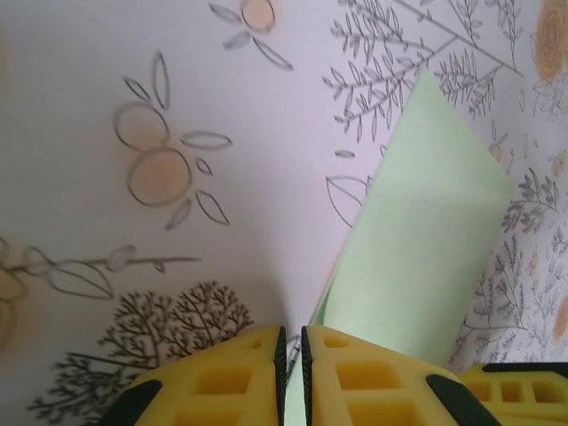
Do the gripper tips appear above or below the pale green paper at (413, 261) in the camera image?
Below.
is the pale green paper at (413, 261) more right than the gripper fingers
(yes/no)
yes
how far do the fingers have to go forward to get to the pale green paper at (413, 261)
Approximately 4.0 centimeters.
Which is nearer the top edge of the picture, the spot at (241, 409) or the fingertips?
The fingertips.
